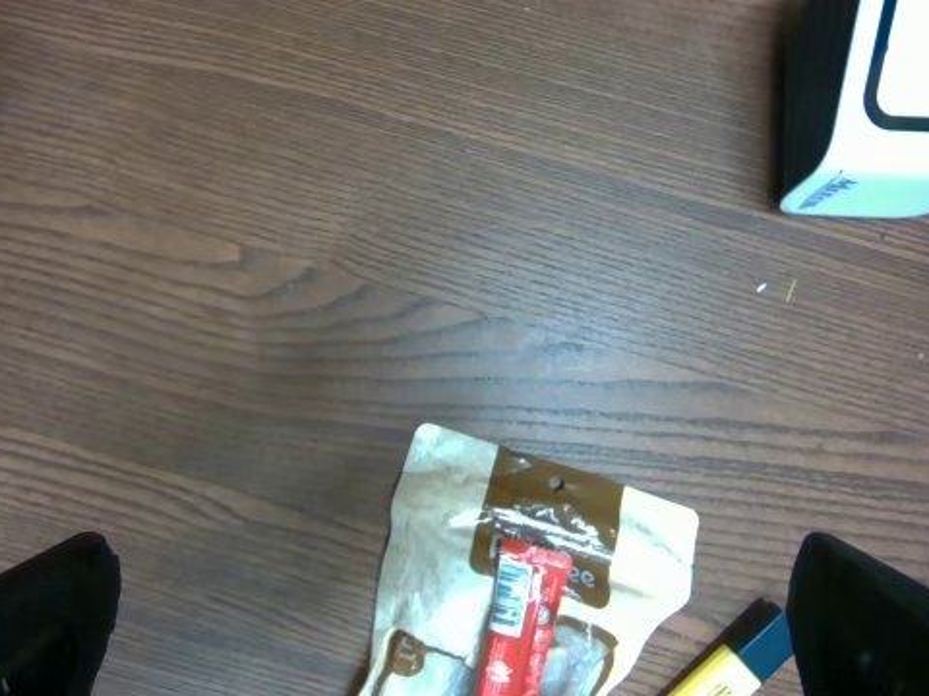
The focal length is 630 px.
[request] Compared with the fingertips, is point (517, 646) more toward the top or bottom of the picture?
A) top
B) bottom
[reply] B
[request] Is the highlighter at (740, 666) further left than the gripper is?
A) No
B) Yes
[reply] A
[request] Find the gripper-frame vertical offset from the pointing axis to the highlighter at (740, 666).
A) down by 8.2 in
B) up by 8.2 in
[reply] A
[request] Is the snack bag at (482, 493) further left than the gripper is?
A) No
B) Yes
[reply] A
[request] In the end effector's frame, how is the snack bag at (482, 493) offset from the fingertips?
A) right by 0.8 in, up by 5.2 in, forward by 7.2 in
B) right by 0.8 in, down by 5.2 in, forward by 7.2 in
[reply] B
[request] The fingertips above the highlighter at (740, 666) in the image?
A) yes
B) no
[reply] A
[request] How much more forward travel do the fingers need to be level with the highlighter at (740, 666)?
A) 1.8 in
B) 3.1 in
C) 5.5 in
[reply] C
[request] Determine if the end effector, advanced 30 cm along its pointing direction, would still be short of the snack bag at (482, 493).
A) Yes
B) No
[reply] B
